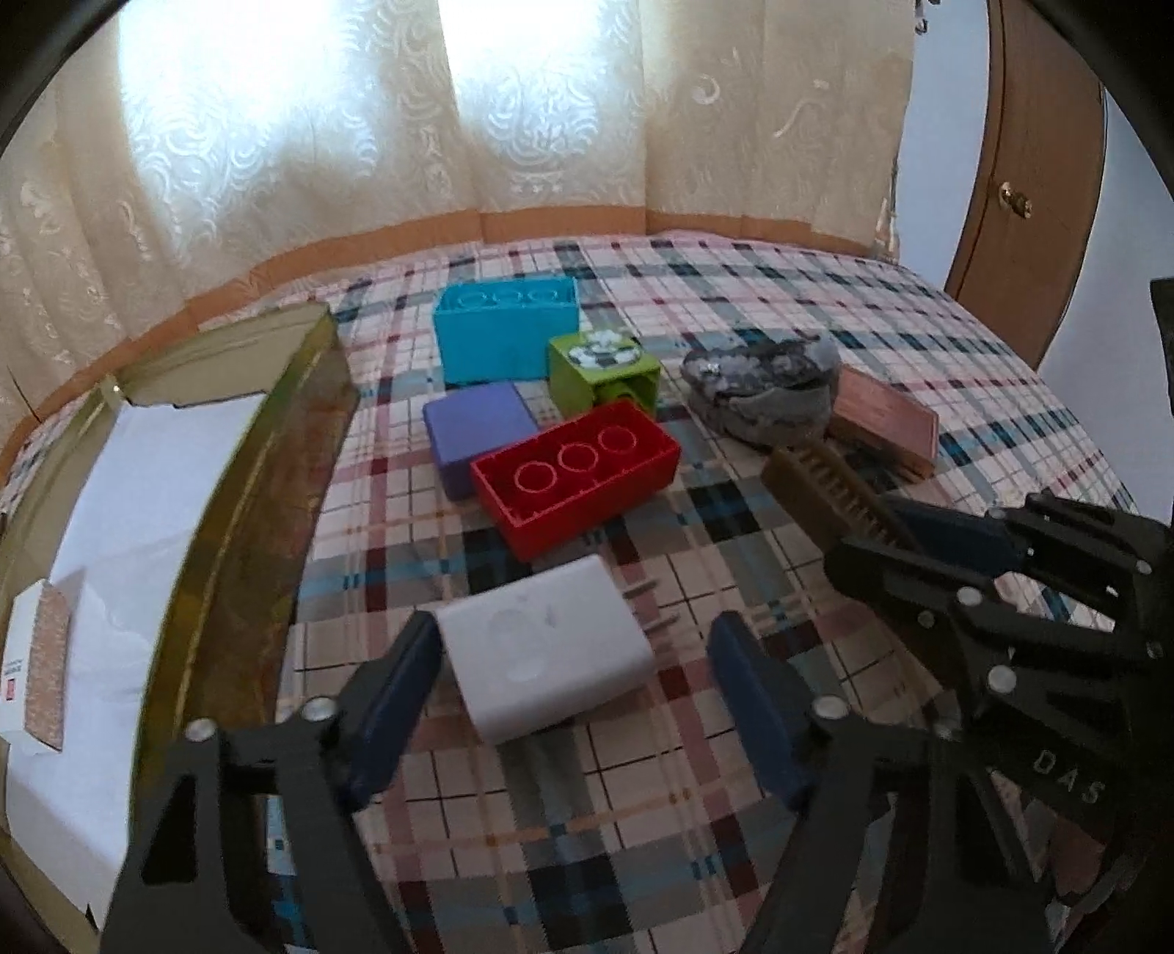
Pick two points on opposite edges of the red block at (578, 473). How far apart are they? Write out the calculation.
True span ≈ 3.7 cm
Endpoints: (554, 425), (603, 523)
Span in pixels = √((603 − 554)² + (523 − 425)²) = 110 px
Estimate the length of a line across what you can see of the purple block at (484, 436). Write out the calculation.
True span ≈ 3.8 cm
Endpoints: (432, 454), (535, 420)
Span in pixels = √((535 − 432)² + (454 − 420)²) = 108 px
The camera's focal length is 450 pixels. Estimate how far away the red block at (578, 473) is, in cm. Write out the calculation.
Distance from the camera = focal length × true span ÷ span in pixels = 450 × 3.7 ÷ 110 = 15.1 cm
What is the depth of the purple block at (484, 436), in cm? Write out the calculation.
Distance from the camera = focal length × true span ÷ span in pixels = 450 × 3.8 ÷ 108 = 15.8 cm
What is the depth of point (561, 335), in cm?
17.7
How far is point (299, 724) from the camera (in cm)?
6.4
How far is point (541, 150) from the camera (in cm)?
27.4
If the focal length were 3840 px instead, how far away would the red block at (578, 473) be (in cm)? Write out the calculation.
Distance from the camera = focal length × true span ÷ span in pixels = 3840 × 3.7 ÷ 110 = 129.2 cm
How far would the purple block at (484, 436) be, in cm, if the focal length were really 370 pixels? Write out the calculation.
Distance from the camera = focal length × true span ÷ span in pixels = 370 × 3.8 ÷ 108 = 13.0 cm
